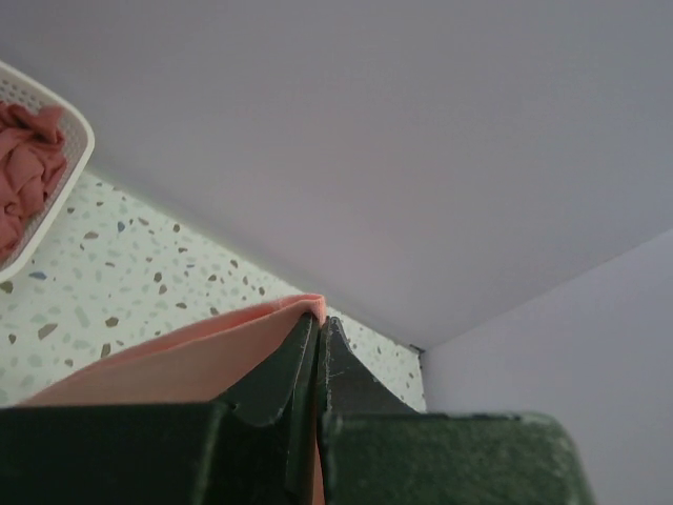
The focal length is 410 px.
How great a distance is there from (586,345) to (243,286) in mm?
738

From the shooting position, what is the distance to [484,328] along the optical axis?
1086 millimetres

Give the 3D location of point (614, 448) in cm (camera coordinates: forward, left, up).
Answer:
(75.7, -50.7, -36.0)

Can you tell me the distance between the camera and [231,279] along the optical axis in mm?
789

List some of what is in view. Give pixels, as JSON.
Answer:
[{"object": "pink cloth", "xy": [179, 363]}]

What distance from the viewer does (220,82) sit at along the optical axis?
0.601 metres

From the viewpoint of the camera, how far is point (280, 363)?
0.097 meters

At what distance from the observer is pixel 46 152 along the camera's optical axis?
0.585 meters

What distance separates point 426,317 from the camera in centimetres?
105.7

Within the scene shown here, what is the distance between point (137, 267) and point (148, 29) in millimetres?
348

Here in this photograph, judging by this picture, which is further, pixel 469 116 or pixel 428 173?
pixel 428 173

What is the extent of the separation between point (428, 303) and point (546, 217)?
0.341m

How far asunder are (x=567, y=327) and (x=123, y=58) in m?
0.998

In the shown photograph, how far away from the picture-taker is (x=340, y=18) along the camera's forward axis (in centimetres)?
54.2

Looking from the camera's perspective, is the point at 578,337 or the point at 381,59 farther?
the point at 578,337

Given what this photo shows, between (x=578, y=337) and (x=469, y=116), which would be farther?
(x=578, y=337)

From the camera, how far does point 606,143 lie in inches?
27.13

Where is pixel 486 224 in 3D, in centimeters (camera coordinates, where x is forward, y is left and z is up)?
(82.1, -28.7, 6.3)
